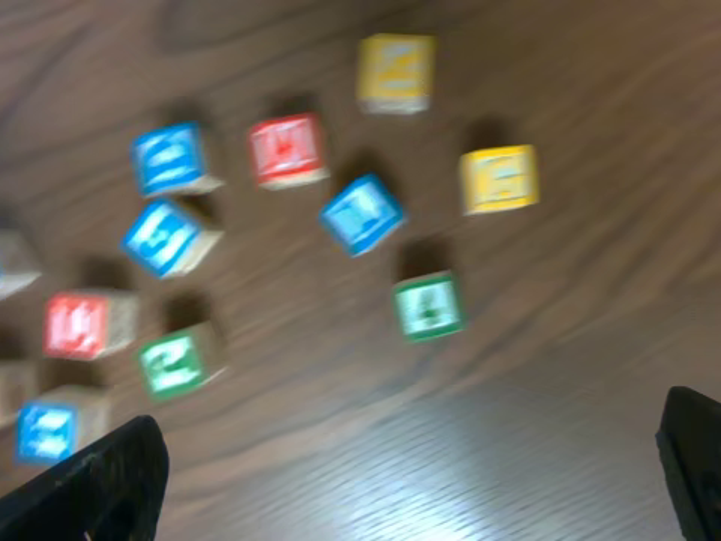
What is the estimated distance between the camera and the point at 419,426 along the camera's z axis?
0.937 ft

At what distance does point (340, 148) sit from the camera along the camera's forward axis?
285 mm

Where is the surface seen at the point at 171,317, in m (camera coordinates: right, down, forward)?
(-0.111, 0.028, 0.299)

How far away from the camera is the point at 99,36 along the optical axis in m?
0.297

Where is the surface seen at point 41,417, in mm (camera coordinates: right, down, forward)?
(-173, 80, 277)

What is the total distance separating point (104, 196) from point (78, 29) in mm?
99

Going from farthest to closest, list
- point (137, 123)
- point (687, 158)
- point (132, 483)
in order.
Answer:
1. point (137, 123)
2. point (687, 158)
3. point (132, 483)

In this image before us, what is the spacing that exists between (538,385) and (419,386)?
2.73 inches

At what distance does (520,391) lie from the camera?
27.8 centimetres

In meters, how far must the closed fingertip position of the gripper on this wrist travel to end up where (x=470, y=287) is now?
0.195

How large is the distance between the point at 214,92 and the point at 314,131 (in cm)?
7.9

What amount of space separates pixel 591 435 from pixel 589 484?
3.0cm

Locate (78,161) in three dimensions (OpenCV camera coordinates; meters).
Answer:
(-0.167, -0.065, 0.302)

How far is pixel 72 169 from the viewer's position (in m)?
0.302

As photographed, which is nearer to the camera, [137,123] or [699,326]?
[699,326]

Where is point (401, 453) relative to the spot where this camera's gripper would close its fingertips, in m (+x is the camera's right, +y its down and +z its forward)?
(0.018, 0.074, 0.193)

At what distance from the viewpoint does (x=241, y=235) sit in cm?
29.3

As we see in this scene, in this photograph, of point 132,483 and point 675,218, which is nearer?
point 132,483

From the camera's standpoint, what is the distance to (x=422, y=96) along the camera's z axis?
0.823ft

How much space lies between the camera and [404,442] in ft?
0.942

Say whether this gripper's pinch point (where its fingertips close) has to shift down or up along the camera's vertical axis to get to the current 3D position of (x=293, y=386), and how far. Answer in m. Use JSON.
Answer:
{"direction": "down", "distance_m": 0.035}

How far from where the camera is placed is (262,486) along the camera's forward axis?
0.298 m

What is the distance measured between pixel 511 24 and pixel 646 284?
169mm

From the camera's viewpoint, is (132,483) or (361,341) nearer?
(132,483)

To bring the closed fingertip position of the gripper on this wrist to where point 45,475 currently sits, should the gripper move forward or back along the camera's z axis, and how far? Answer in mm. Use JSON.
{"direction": "back", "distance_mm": 19}

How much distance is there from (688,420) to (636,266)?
21.4 cm

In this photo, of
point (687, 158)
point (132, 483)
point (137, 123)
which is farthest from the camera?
point (137, 123)
